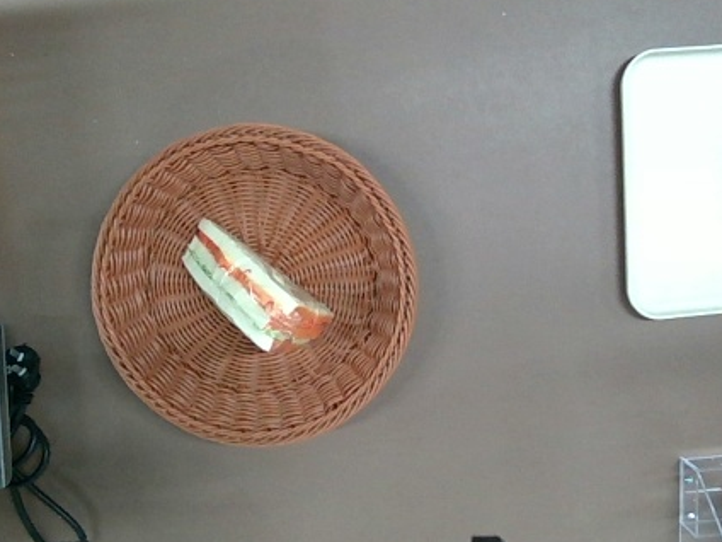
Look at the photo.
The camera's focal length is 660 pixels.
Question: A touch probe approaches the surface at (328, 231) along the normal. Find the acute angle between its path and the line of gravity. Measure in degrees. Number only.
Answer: 4

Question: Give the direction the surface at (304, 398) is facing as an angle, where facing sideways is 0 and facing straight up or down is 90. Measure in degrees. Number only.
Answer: 46

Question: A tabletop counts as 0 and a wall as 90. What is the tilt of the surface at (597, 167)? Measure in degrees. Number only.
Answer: 0

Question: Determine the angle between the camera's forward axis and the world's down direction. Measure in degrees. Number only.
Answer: 5

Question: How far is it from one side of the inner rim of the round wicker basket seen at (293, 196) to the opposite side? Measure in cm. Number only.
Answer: 27.0

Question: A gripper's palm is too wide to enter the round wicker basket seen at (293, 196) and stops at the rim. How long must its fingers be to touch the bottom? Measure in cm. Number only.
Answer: 5.0

